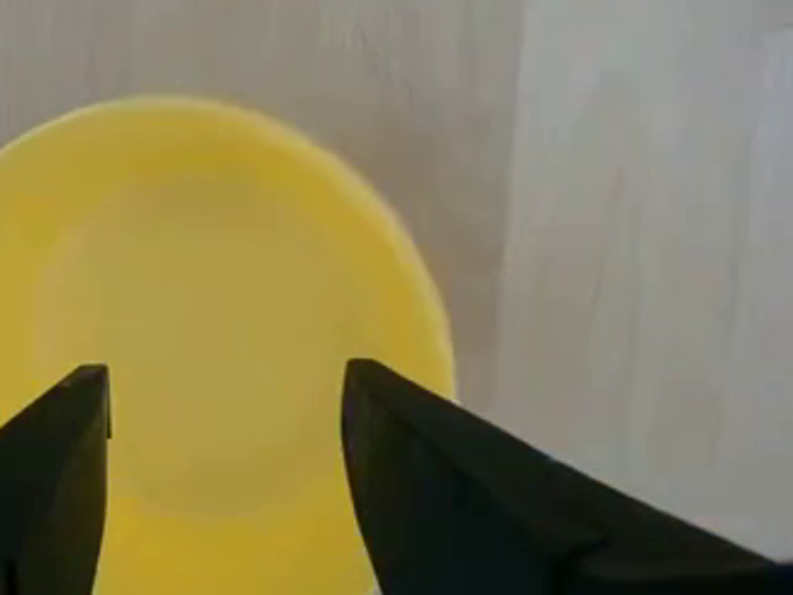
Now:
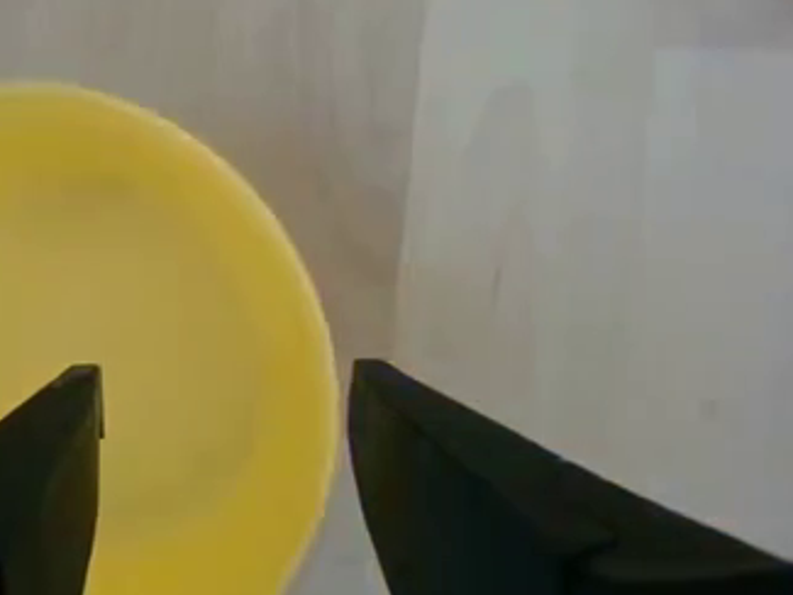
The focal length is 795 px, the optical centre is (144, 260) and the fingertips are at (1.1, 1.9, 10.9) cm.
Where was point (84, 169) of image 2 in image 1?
[194, 169]
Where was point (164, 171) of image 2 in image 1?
[276, 170]
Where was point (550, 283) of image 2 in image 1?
[657, 269]
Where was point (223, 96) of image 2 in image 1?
[324, 94]
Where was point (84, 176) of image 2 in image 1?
[193, 176]
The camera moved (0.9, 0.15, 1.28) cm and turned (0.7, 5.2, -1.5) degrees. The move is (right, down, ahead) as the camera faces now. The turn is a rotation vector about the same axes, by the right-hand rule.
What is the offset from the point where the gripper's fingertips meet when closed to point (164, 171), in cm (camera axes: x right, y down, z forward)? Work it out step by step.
Match in image 1: (276, 170)
Lens distortion: small
Corrected for the turn = (276, 170) rotated by (-0.7, -5.2, 1.5) degrees = (205, 183)
Parallax in x = 205 - 164 = 41 px
Pixels from centre = 205 - 144 = 61 px
Depth = (focal length * move right - pixels from centre * move ahead) / parallax = (795 * 0.9 - 61 * 1.28) / 41 = (715.5 - 78.08) / 41 = 637.42 / 41 = 15.5 cm
Right of the camera = (x - centre x) * depth / focal length = (164 - 144) * 15.5 / 795 = 0.4 cm
Down from the camera = (y - centre y) * depth / focal length = (171 - 260) * 15.5 / 795 = -1.7 cm
From the fingertips = (right, down, depth) - fingertips = (0.4, -1.7, 15.5) - (1.1, 1.9, 10.9) = (-0.7, -3.6, 4.6) cm
Between the fingers? no
